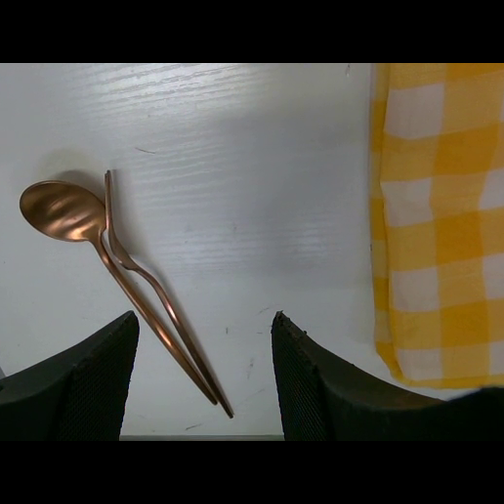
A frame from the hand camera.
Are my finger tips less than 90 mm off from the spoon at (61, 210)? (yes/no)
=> No
